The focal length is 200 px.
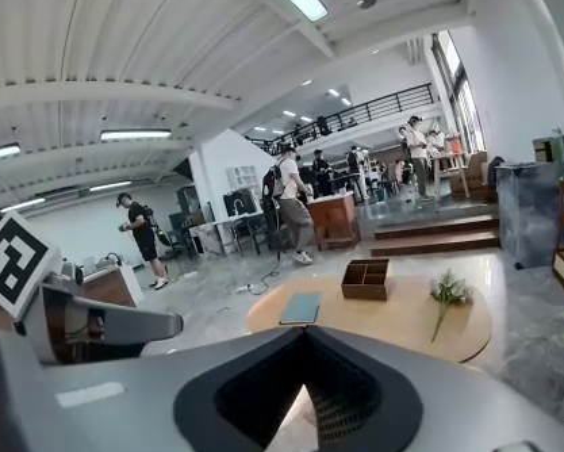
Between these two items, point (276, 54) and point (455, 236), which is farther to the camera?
point (276, 54)

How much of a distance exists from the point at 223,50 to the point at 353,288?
2.94 meters

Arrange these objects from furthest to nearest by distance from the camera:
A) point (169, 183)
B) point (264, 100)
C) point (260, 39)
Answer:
point (169, 183)
point (264, 100)
point (260, 39)

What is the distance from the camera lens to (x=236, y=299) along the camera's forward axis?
217.2cm

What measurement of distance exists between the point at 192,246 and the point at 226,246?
1.11 meters

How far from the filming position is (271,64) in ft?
8.34

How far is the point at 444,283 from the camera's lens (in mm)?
567

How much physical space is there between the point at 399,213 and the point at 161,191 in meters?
5.99

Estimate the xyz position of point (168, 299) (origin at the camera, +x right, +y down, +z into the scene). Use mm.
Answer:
(-1623, 1034, 2662)

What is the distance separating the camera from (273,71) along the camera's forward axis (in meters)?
2.73

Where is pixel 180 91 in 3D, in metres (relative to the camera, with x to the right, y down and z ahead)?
(-1.535, -1.957, 2.567)

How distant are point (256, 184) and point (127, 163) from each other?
3384mm

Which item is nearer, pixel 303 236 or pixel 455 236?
pixel 455 236

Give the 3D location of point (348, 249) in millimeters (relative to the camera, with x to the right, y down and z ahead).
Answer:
(917, 332, 2724)

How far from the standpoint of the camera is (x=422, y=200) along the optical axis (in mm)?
3114

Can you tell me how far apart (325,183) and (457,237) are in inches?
111.54

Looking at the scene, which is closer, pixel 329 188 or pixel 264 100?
pixel 264 100

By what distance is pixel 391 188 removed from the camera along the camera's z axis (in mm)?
4548

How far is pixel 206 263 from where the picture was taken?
13.633 feet

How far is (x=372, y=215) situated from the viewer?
325.1 cm

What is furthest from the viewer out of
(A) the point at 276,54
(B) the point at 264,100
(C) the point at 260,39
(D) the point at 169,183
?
(D) the point at 169,183

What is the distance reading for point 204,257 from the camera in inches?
182.18

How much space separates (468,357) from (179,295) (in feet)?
10.21
